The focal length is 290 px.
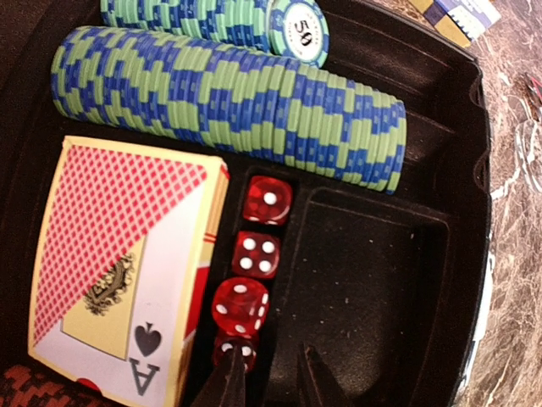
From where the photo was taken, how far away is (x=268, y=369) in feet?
0.320

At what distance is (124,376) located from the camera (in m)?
0.079

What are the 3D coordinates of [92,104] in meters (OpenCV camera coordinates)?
(-0.060, -0.035, 0.086)

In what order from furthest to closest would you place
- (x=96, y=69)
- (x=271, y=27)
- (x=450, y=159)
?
(x=450, y=159), (x=271, y=27), (x=96, y=69)

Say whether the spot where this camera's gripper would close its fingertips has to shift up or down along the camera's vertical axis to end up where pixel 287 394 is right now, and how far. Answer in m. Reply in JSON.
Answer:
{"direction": "down", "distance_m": 0.030}

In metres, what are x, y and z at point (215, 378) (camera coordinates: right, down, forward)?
(-0.013, 0.048, 0.070)

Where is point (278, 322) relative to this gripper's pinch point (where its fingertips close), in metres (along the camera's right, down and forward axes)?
(0.003, -0.010, 0.011)

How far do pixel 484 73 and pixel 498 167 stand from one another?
3.11 inches

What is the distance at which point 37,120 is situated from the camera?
83mm

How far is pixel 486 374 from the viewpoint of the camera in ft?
0.438

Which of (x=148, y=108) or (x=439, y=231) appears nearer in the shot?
(x=148, y=108)

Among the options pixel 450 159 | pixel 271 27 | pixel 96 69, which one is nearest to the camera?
pixel 96 69

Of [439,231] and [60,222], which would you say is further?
[439,231]

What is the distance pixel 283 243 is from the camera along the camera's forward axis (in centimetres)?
10.7

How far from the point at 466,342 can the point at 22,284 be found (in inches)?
7.08

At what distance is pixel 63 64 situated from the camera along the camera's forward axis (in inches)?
3.04

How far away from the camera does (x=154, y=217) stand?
88 millimetres

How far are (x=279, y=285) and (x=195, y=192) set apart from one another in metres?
0.046

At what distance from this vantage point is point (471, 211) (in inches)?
4.25

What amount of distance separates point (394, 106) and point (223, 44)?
0.210 feet

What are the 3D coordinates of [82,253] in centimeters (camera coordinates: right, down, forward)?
(-6.3, 1.7, 8.7)

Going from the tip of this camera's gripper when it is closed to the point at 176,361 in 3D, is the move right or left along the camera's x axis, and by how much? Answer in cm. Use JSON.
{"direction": "left", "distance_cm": 3.0}

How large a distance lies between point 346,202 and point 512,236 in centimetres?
14.4

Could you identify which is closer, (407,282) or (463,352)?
(463,352)

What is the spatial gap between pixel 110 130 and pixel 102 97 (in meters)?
0.016

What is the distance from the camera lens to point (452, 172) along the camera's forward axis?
121mm

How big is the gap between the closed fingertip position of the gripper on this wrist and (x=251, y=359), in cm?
0.9
